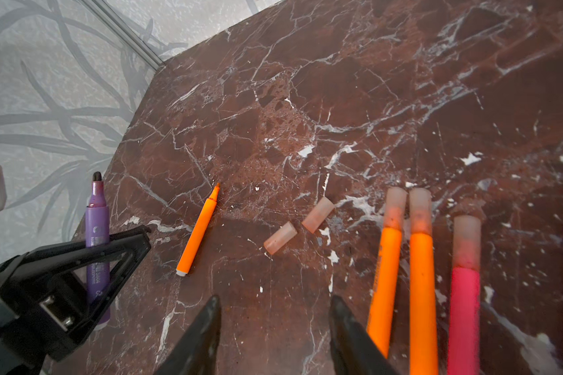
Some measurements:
Q1. Would getting the orange pen near <192, 247> to the purple marker pen near <97, 211> involve moving it closer to the camera or farther from the camera?
A1. closer

Q2. Relative to the pinkish pen cap near <281, 237>, which way is the orange pen near <192, 247> in the photo: right or left?
A2. left

Q3. How should the purple marker pen near <97, 211> be displaced, using the camera's left/right, up/down and forward/back directions, so that it sits where the pinkish pen cap near <281, 237> is?
A3. 15.0 cm right, 3.4 cm down, 5.6 cm forward

